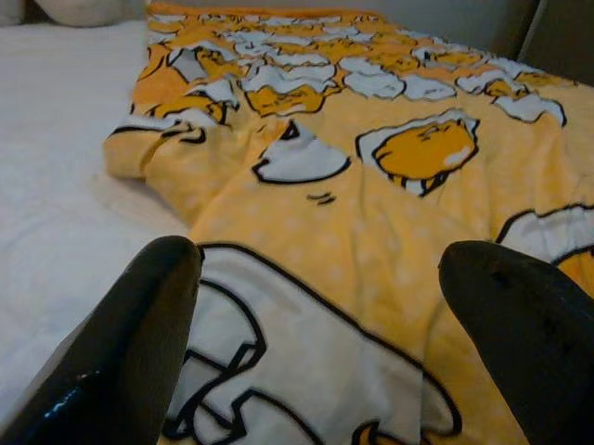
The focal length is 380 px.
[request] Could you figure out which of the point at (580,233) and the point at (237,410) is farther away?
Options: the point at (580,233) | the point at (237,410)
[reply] the point at (580,233)
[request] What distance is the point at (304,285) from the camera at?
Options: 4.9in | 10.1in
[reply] 10.1in
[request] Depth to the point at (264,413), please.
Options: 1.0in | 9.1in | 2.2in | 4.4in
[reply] 9.1in
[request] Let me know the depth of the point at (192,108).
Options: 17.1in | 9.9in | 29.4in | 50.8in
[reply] 17.1in
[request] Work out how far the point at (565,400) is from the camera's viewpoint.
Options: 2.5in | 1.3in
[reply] 2.5in
